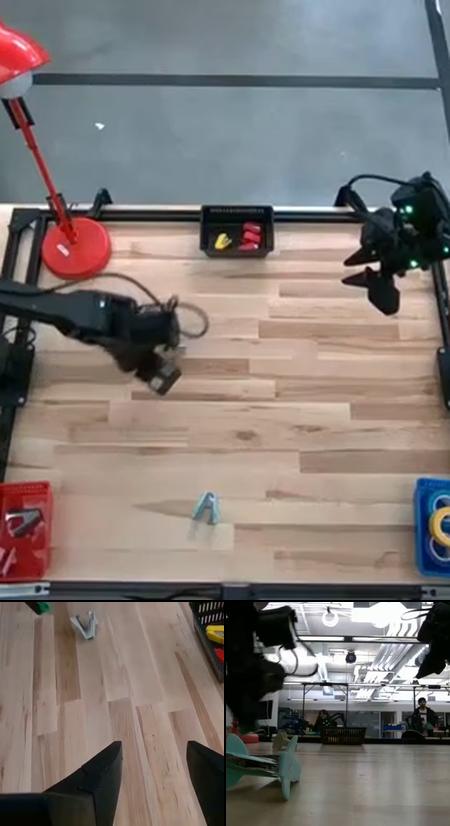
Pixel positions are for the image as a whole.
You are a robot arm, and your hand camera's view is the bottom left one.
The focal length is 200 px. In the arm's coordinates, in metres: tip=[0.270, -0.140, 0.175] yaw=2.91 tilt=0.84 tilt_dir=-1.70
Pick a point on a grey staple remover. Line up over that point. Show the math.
Grey staple remover: pixel (85, 626)
Going straight down, the gripper lands at: (161, 788)
Offset right in the picture ~ -0.142 m
Offset up in the picture ~ 0.316 m
Picture right, in the arm's axes = (cos(yaw), sin(yaw)) = (cos(2.91), sin(2.91)) = (-0.973, 0.230)
Picture up, in the arm's axes = (-sin(yaw), cos(yaw)) = (-0.230, -0.973)
Move = offset right * picture right + offset up * picture up = -0.142 * (-0.973, 0.230) + 0.316 * (-0.230, -0.973) = (0.065, -0.340) m
Goal = tip + move = (0.270, -0.140) + (0.065, -0.340) = (0.335, -0.480) m
Distance to move = sqrt(0.065**2 + (-0.340)**2) = 0.346 m
Lined up already (within 0.02 m)? 0.346 >= 0.02, so no
